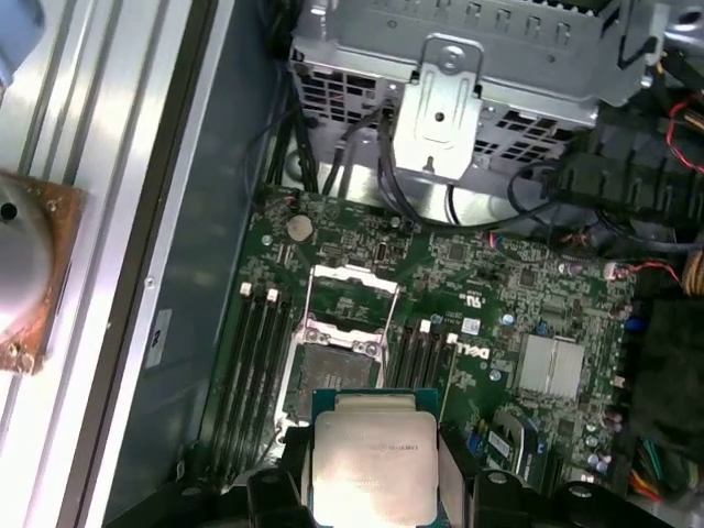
**Question:** Which sits further from the lens, the point at x=538, y=193 or the point at x=296, y=37? Answer in a sentence.
**Answer:** Of the two, the point at x=296, y=37 and the point at x=538, y=193, the farther is the point at x=538, y=193.

**Question:** Which has the larger depth value, the point at x=185, y=448 or the point at x=141, y=310? Answer in a sentence.
**Answer:** Of the point at x=185, y=448 and the point at x=141, y=310, the more distant from the viewpoint is the point at x=185, y=448.

**Question:** What's the camera's distance to the point at x=271, y=383? (in m) Answer in a sentence.
**Answer:** The distance between the lens and the point at x=271, y=383 is 0.330 meters.

**Question:** The point at x=296, y=37 from the point at x=271, y=383, distance? (in m) Answer in a sentence.
**Answer:** The distance of the point at x=296, y=37 from the point at x=271, y=383 is about 0.239 meters.

**Question:** What's the as-the-crow-flies distance from the point at x=538, y=193 to the point at x=141, y=310? (in m) Answer in a sentence.
**Answer:** The vector from the point at x=538, y=193 to the point at x=141, y=310 has a length of 0.311 meters.

